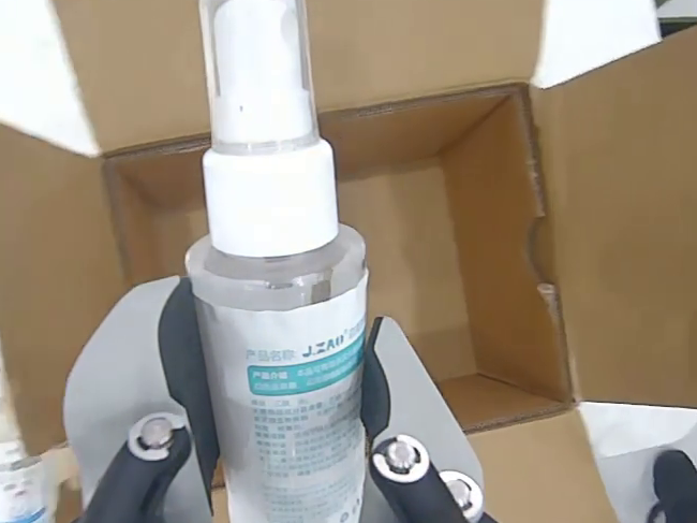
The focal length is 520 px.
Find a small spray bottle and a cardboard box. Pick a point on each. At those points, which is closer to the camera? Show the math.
Small spray bottle: at (279, 278), depth ≈ 10.1 cm
Cardboard box: at (569, 243), depth ≈ 35.8 cm
Comparison: 10.1 < 35.8
Closer: small spray bottle
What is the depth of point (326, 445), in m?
0.119
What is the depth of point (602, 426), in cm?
51.0
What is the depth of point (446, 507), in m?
0.082
